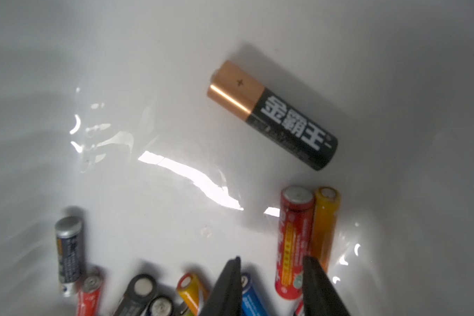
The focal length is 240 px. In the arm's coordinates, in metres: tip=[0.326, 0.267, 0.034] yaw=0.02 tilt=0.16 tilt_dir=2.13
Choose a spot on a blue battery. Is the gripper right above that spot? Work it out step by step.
Blue battery: pixel (257, 314)
Going straight down, the gripper lands at: (269, 230)
Gap right in the image ≈ -0.006 m
Gap up in the image ≈ -0.044 m
Image right, in the arm's axes = (cos(yaw), sin(yaw)) = (cos(0.02), sin(0.02)) = (1.000, 0.020)
Image up, in the arm's axes = (-sin(yaw), cos(yaw)) = (-0.020, 1.000)
Move = gap right × image right + gap up × image up = -0.006 × (1.000, 0.020) + (-0.044) × (-0.020, 1.000) = (-0.005, -0.044) m
New position = tip + move = (0.326, 0.267) + (-0.005, -0.044) = (0.321, 0.223) m
Distance to move = √((-0.005)² + (-0.044)²) = 0.044 m
Lined up (within 0.02 m)? 0.044 ≥ 0.02, so no
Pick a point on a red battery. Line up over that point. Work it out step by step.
Red battery: pixel (296, 207)
Going straight down, the gripper lands at: (269, 230)
Gap right in the image ≈ 0.011 m
Gap up in the image ≈ 0.022 m
Image right, in the arm's axes = (cos(yaw), sin(yaw)) = (cos(0.02), sin(0.02)) = (1.000, 0.020)
Image up, in the arm's axes = (-sin(yaw), cos(yaw)) = (-0.020, 1.000)
Move = gap right × image right + gap up × image up = 0.011 × (1.000, 0.020) + 0.022 × (-0.020, 1.000) = (0.011, 0.022) m
New position = tip + move = (0.326, 0.267) + (0.011, 0.022) = (0.337, 0.289) m
Distance to move = √(0.011² + 0.022²) = 0.025 m
Already lined up (within 0.02 m)? 0.025 ≥ 0.02, so no
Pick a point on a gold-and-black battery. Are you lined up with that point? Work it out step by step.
Gold-and-black battery: pixel (250, 100)
Going straight down, the gripper lands at: (269, 230)
Gap right in the image ≈ -0.007 m
Gap up in the image ≈ 0.062 m
Image right, in the arm's axes = (cos(yaw), sin(yaw)) = (cos(0.02), sin(0.02)) = (1.000, 0.020)
Image up, in the arm's axes = (-sin(yaw), cos(yaw)) = (-0.020, 1.000)
Move = gap right × image right + gap up × image up = -0.007 × (1.000, 0.020) + 0.062 × (-0.020, 1.000) = (-0.008, 0.062) m
New position = tip + move = (0.326, 0.267) + (-0.008, 0.062) = (0.318, 0.329) m
Distance to move = √((-0.008)² + 0.062²) = 0.063 m
Lined up (within 0.02 m)? 0.063 ≥ 0.02, so no
